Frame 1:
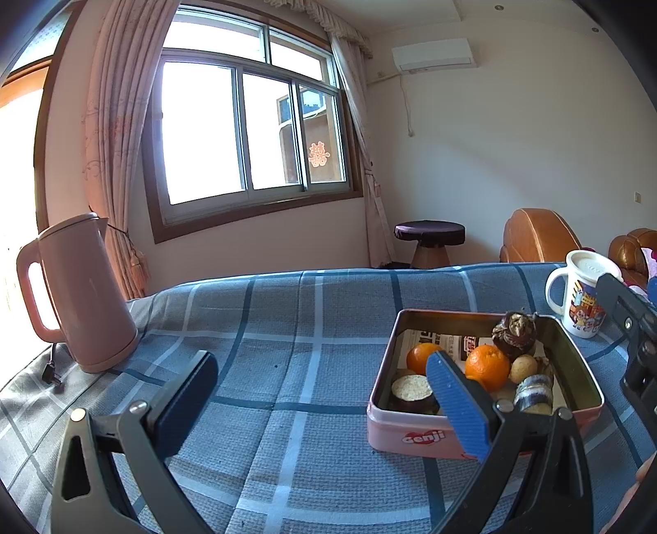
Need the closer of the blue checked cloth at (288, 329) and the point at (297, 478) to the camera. The point at (297, 478).
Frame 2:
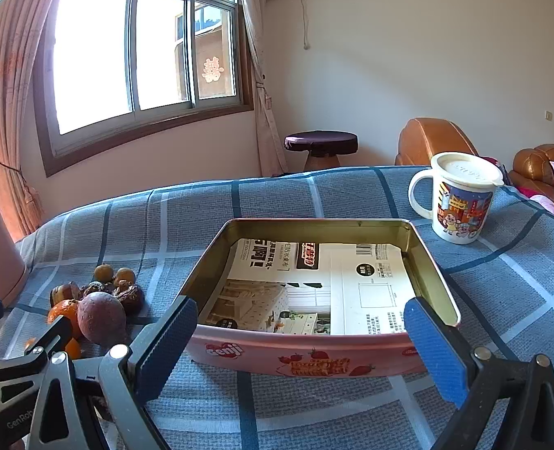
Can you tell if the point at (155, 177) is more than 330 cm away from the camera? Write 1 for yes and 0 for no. 0
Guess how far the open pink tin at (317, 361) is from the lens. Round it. 14 cm.
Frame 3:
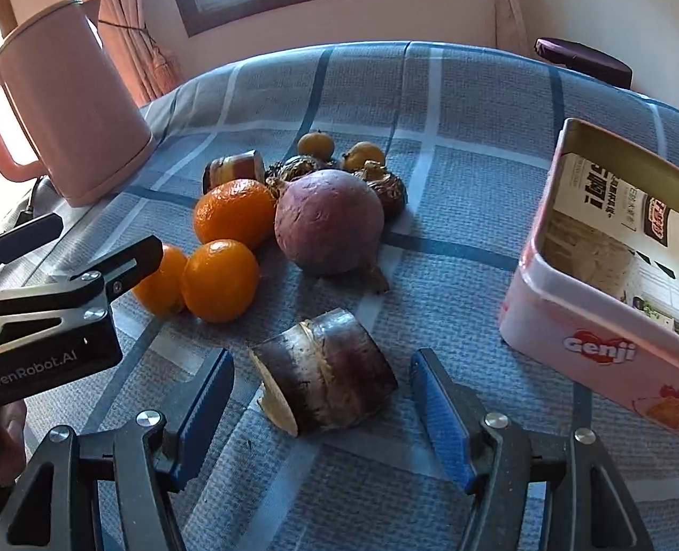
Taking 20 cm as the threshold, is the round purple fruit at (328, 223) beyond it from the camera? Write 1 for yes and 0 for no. 0
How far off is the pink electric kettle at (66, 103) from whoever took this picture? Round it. 21 cm.
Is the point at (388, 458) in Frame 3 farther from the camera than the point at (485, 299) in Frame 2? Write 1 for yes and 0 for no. 0
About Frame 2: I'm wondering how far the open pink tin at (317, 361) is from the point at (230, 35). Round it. 240 cm.
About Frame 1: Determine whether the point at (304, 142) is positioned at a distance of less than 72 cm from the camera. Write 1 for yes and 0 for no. 0
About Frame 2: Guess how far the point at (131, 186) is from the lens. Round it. 120 cm.
